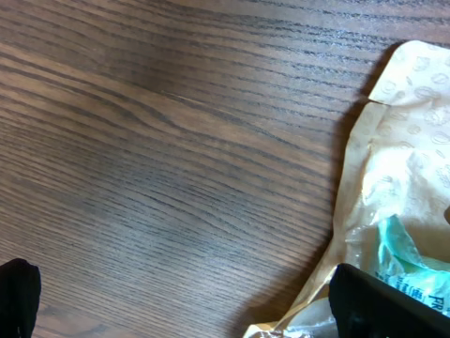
### In the direction the fingers point, how far is the crinkled tan packet ahead of the jaws?
Approximately 6.0 cm.

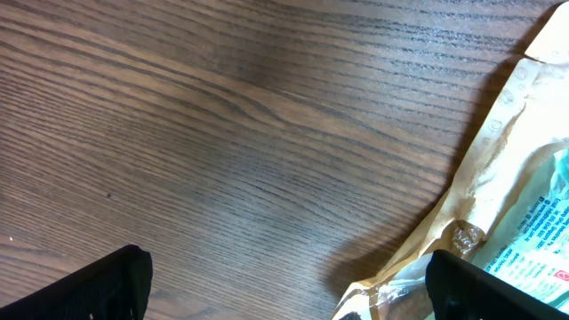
### In the direction the fingers point, how far is the crinkled tan packet ahead of the jaws?
Approximately 5.9 cm.

